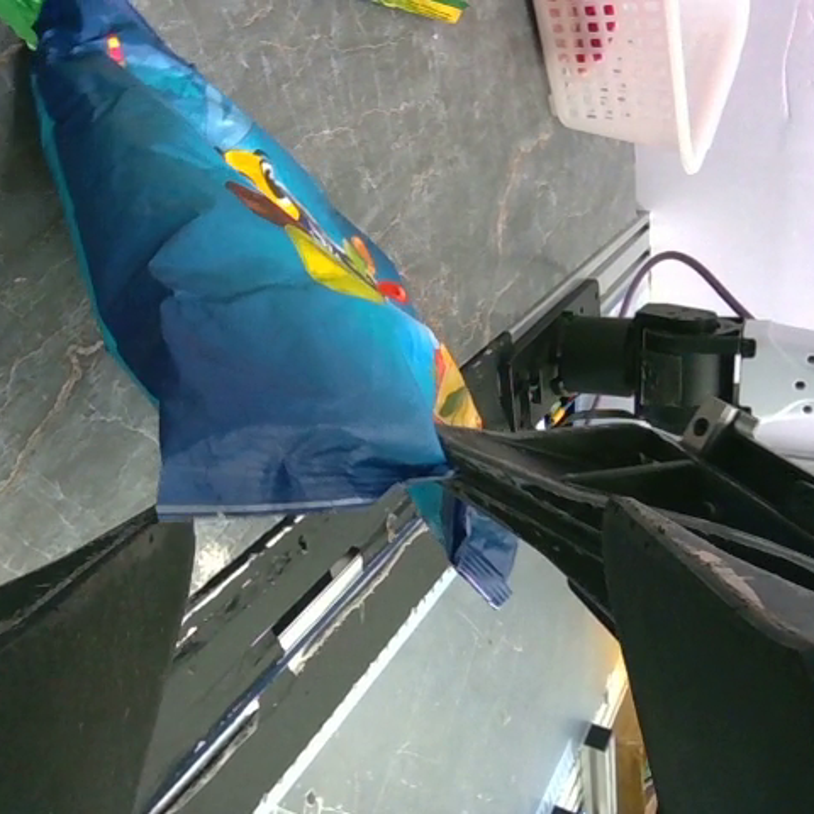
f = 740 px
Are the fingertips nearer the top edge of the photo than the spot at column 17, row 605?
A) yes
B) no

A

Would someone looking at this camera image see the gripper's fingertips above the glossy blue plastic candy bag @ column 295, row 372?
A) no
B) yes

A

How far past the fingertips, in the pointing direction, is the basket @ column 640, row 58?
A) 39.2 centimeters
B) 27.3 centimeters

A

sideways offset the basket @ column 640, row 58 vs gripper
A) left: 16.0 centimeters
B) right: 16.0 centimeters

B

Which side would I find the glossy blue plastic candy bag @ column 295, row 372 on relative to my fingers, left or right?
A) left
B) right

A

